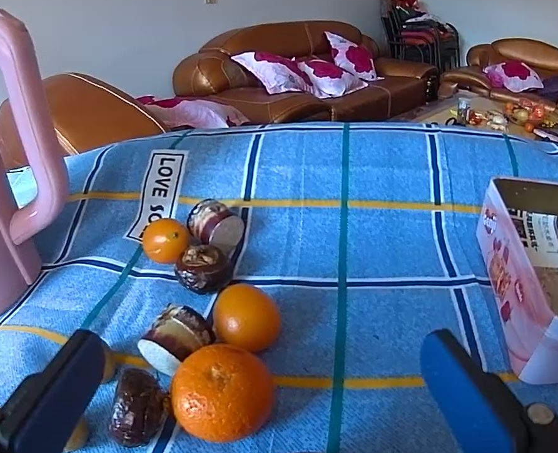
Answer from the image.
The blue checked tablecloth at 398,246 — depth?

276 millimetres

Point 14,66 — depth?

182 millimetres

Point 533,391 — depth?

157 millimetres

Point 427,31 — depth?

3200 millimetres

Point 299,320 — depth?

224 millimetres

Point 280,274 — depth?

261 millimetres

